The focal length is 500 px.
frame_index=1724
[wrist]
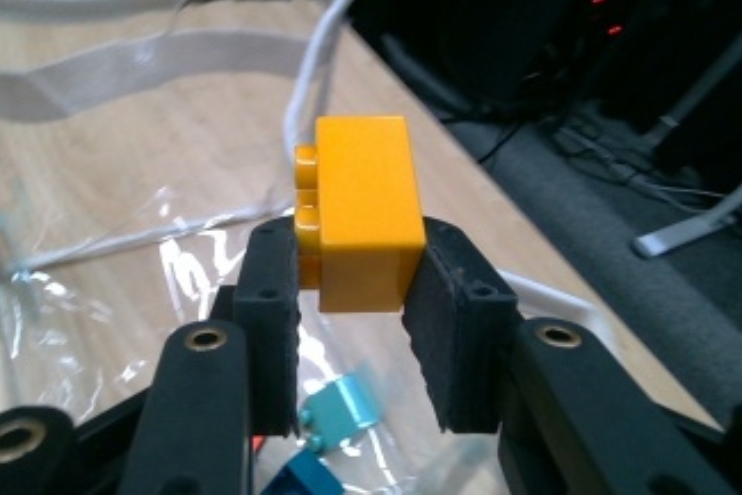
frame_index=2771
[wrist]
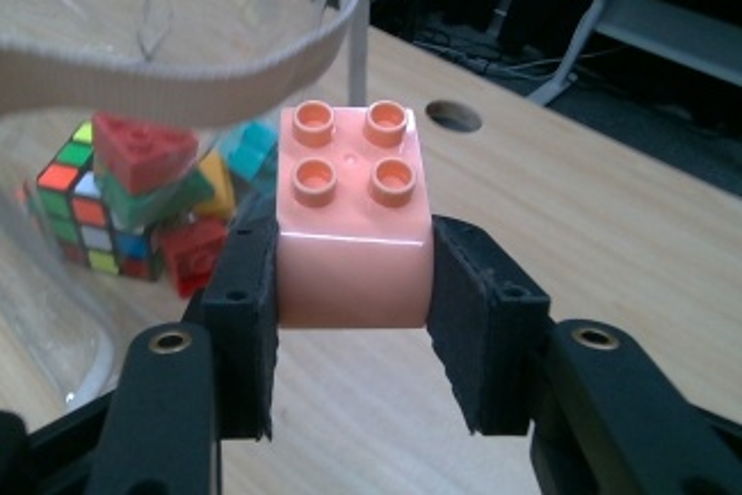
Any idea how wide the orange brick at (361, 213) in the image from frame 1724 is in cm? About 2.4 cm.
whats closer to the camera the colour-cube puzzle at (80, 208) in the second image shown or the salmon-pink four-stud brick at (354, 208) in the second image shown The salmon-pink four-stud brick is the nearer one.
